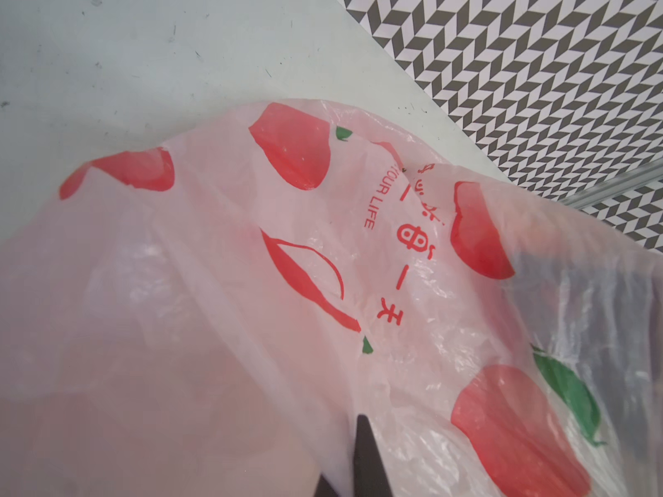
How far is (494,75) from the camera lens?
0.463m

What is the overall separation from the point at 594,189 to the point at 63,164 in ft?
3.144

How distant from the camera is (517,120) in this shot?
531mm

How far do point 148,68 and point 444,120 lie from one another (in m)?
0.465

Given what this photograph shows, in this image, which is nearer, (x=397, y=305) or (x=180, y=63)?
(x=397, y=305)

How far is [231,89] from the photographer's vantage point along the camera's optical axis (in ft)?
0.762

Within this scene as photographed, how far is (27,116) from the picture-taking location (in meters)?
0.147

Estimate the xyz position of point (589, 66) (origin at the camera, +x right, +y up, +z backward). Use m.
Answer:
(0.403, 0.267, -0.444)

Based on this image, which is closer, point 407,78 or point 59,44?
point 59,44

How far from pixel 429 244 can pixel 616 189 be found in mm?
813

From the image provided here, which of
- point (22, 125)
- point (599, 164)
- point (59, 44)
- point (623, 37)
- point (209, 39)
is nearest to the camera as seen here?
point (22, 125)

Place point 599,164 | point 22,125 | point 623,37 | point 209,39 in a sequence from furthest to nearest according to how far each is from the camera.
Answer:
1. point 599,164
2. point 623,37
3. point 209,39
4. point 22,125

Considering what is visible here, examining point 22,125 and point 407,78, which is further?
point 407,78

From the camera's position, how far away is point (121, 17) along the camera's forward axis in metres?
0.195

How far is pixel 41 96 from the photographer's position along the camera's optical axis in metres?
0.153

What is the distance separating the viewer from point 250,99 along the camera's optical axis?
0.241 metres

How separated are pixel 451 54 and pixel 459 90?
0.212ft

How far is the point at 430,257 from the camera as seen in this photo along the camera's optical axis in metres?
0.169

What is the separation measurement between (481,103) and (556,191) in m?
0.375

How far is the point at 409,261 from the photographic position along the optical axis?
0.167 meters

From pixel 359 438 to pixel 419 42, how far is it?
50.3 centimetres

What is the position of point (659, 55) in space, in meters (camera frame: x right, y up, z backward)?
(0.491, 0.273, -0.424)

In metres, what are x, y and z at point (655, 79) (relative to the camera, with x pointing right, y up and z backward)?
(0.522, 0.257, -0.454)
